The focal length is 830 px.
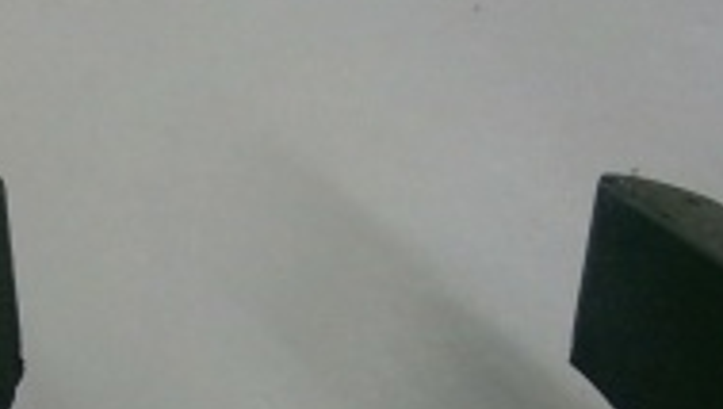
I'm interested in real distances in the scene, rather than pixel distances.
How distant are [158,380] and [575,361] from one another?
0.07 m

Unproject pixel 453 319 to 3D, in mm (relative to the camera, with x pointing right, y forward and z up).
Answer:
(15, 142, -19)

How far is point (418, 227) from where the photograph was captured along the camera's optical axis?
5.96 inches

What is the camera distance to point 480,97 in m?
0.16

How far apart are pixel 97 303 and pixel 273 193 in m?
0.04

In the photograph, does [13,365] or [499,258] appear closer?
[13,365]

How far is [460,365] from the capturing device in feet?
0.45

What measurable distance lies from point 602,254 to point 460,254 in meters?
0.05

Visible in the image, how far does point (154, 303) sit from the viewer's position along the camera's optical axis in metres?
0.15

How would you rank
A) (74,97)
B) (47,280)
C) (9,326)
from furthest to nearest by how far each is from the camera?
(74,97), (47,280), (9,326)

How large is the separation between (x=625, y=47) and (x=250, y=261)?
7.9 centimetres

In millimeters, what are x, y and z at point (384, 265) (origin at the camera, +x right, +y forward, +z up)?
(4, 149, -11)

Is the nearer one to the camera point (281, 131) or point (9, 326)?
point (9, 326)

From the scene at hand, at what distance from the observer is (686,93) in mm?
155

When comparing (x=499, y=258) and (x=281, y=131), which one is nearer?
(x=499, y=258)

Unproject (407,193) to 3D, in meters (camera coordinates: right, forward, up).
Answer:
(0.008, 0.155, 0.002)

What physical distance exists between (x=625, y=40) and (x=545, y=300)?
0.175 ft

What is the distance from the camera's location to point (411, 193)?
15.5 centimetres

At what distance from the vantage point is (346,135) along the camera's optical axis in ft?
0.54

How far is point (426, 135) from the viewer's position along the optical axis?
0.526ft

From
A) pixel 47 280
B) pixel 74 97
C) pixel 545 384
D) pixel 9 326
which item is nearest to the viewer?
pixel 9 326

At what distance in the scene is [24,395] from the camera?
0.492ft
